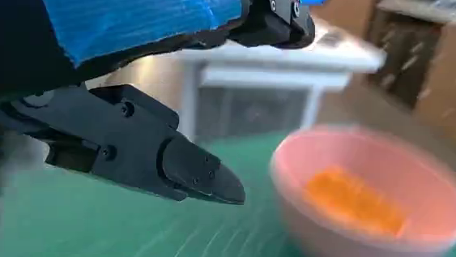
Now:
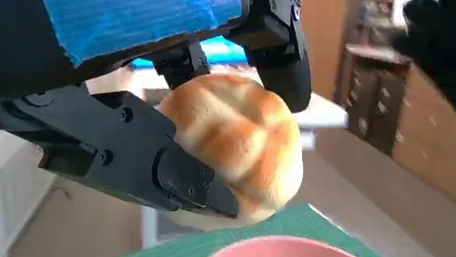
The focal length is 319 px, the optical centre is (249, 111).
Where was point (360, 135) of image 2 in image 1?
[383, 92]
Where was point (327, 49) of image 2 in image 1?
[359, 1]
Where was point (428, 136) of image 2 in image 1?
[452, 95]
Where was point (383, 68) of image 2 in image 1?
[416, 24]
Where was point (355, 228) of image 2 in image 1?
hidden
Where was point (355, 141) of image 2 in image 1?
[376, 97]
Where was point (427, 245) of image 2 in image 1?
hidden
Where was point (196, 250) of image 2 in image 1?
[260, 149]
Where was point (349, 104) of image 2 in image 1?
hidden
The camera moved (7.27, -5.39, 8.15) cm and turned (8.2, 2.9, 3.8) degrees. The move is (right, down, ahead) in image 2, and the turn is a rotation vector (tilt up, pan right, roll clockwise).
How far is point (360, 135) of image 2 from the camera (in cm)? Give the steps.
In image 1: (383, 92)
Lens distortion: small
With the camera's turn undone = (383, 92) rotated by (-8.2, -2.9, -3.8) degrees = (364, 129)
Shift in y = 129 - 135 = -6 px, too small to triangulate
Estimated depth ≈ 294.2 cm
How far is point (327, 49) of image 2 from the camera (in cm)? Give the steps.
In image 1: (359, 1)
Lens distortion: small
With the camera's turn undone = (359, 1) rotated by (-8.2, -2.9, -3.8) degrees = (332, 45)
Shift in x = 332 - 327 = 5 px, too small to triangulate
Estimated depth ≈ 309.2 cm
